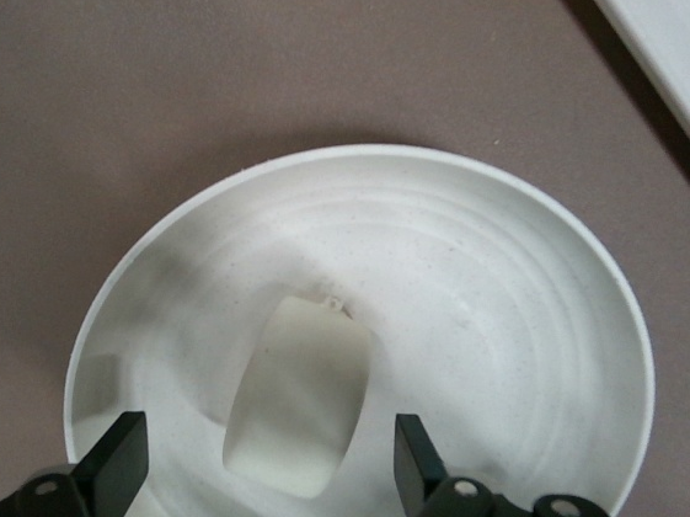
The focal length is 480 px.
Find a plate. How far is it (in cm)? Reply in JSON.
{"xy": [502, 316], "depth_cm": 17.3}
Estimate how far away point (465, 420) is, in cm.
18.5
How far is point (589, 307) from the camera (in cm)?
16.0
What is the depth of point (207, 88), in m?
0.151
